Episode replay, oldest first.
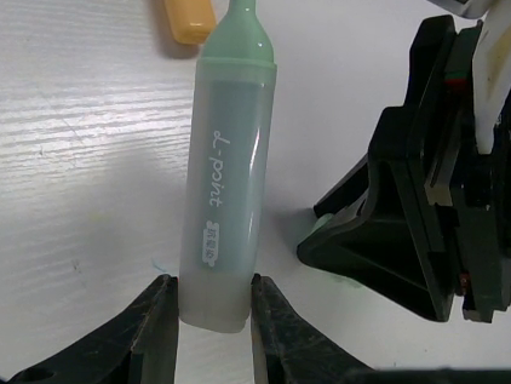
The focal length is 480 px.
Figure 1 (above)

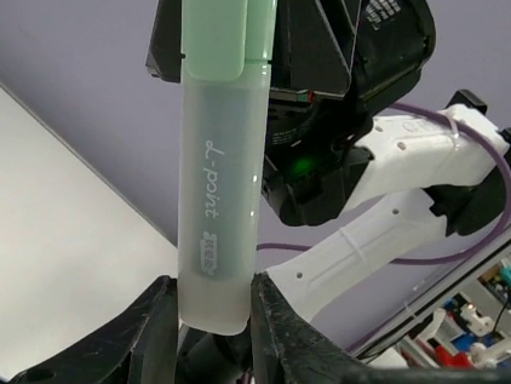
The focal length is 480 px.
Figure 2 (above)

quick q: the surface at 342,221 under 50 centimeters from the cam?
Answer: no
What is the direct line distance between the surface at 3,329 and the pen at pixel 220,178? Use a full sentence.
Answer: The direct distance between the surface at 3,329 and the pen at pixel 220,178 works out to 37.1 centimeters.
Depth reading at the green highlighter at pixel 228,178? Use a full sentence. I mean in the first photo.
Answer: The depth at the green highlighter at pixel 228,178 is 13.1 centimeters.
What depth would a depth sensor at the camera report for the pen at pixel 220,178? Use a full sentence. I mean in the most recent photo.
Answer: The pen at pixel 220,178 sits 12.8 centimeters from the camera.
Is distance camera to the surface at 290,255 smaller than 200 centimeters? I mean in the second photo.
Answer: yes
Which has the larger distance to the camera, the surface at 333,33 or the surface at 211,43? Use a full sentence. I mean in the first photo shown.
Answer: Between the surface at 333,33 and the surface at 211,43, the greater distance from the camera belongs to the surface at 333,33.
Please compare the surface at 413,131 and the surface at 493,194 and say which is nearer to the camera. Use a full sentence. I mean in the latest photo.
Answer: Out of the surface at 413,131 and the surface at 493,194, closest to the camera is the surface at 413,131.
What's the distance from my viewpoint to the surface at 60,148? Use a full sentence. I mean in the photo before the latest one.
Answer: Looking through the camera, the surface at 60,148 is about 19.8 centimeters away.
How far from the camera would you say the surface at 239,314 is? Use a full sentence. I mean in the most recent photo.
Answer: Looking through the camera, the surface at 239,314 is about 13.7 centimeters away.
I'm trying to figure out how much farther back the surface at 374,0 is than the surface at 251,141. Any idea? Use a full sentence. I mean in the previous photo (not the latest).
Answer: Taking the surface at 251,141 as the reference, the surface at 374,0 is farther away by 20.6 centimeters.
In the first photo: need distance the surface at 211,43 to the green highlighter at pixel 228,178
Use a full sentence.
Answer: The segment joining the surface at 211,43 and the green highlighter at pixel 228,178 has a length of 3.7 centimeters.
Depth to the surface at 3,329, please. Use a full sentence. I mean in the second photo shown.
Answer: Relative to the camera, the surface at 3,329 sits at a depth of 40.2 centimeters.
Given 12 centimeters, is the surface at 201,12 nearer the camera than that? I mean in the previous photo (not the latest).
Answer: no
